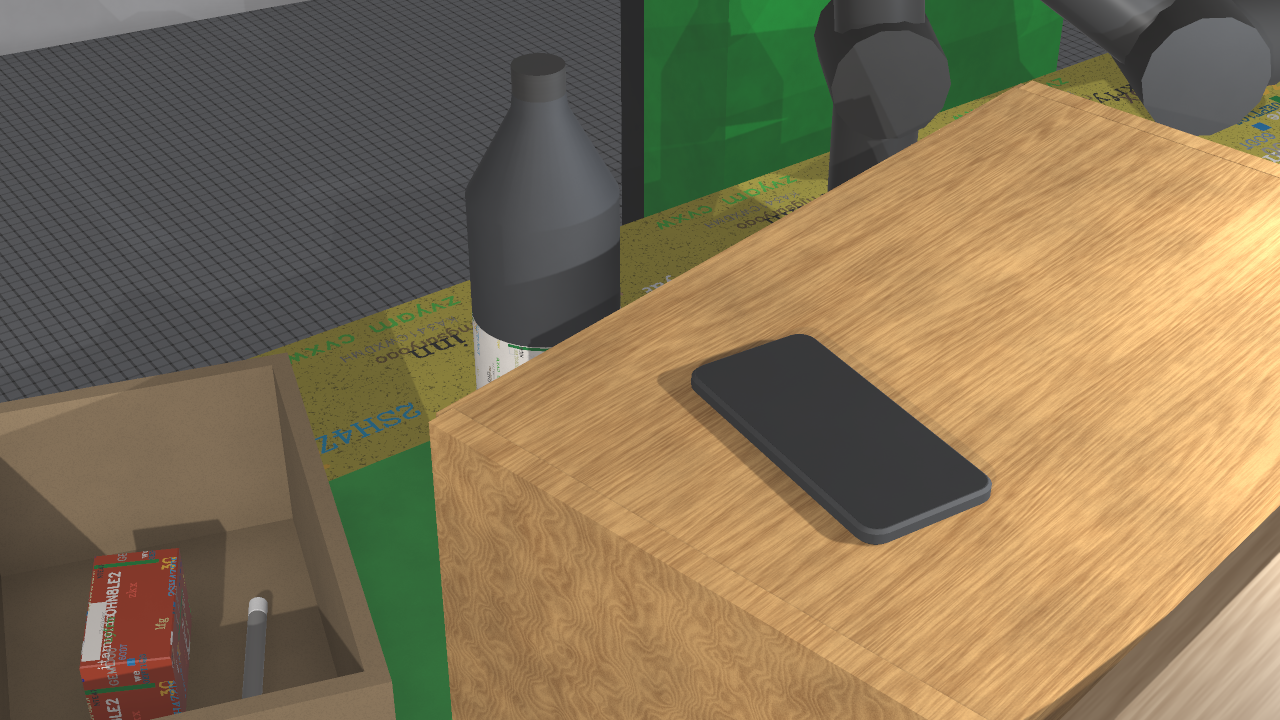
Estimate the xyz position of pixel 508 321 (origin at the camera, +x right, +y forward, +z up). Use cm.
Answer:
(-7.5, 103.0, 2.2)

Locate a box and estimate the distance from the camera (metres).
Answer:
(137, 637), 0.975 metres

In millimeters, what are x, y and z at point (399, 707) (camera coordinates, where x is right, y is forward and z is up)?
(-135, 1011, -195)

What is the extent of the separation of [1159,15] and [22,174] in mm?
2716

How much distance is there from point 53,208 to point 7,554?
7.665 feet

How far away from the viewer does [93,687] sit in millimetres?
964

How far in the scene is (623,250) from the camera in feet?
4.71

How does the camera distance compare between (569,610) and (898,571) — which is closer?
(898,571)

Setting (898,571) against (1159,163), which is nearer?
(898,571)

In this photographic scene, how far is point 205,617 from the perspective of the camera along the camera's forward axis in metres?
1.07

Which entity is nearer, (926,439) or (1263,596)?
(926,439)

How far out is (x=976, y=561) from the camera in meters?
0.73

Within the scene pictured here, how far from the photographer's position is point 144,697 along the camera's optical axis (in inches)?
38.35

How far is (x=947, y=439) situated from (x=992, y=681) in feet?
0.50

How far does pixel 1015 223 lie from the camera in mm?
965

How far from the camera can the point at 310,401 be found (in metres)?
1.26

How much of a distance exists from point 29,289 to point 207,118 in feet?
2.22

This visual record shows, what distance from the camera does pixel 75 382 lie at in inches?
111.13
